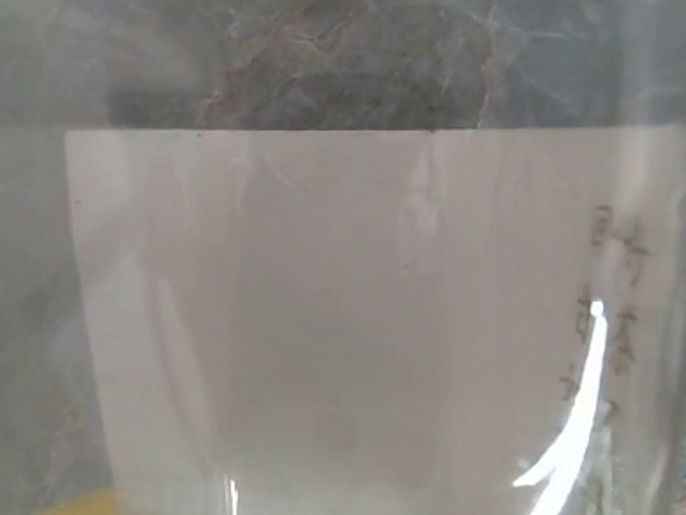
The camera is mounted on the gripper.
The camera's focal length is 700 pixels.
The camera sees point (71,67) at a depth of 10.6 cm.
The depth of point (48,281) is 11.3 cm.
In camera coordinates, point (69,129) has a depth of 10.8 cm.
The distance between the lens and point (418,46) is 9.9 cm.
